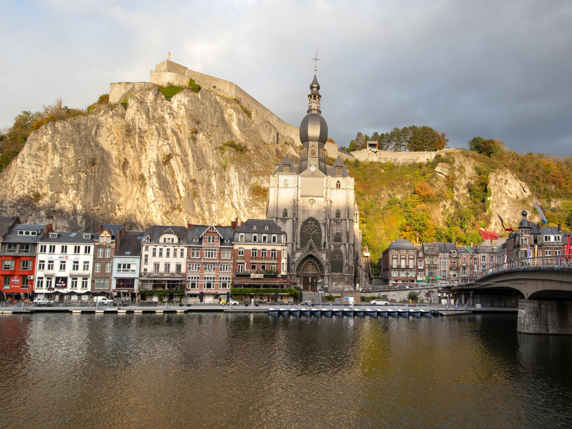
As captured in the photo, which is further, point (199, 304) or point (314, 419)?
point (199, 304)

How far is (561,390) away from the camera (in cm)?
2027

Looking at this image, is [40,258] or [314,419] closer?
[314,419]

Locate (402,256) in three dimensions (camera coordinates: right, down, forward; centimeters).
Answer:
(1766, 636, 7202)

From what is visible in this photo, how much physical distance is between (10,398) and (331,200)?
5530cm

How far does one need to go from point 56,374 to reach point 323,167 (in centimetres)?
5629

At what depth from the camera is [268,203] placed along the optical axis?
7318 centimetres

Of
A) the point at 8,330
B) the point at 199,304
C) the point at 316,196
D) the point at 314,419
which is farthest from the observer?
the point at 316,196

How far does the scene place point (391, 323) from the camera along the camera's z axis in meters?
42.3

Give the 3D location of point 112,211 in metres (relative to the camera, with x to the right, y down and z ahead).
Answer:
(-26.77, -0.52, 73.78)

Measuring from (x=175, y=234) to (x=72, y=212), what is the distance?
25409 millimetres

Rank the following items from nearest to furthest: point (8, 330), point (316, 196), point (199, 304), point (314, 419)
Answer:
1. point (314, 419)
2. point (8, 330)
3. point (199, 304)
4. point (316, 196)

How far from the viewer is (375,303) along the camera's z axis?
55.3 metres

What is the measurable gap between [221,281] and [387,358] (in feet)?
107

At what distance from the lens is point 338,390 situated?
64.9 feet

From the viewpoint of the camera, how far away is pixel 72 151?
7559 centimetres

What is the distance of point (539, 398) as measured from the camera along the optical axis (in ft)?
62.5

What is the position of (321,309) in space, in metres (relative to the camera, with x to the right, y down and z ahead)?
(3.72, 9.88, 49.57)

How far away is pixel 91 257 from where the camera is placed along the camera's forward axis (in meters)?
53.8

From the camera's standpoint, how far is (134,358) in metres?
24.9

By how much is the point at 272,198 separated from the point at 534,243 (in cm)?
3639

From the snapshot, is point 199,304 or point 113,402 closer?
point 113,402

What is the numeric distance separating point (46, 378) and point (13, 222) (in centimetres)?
4058
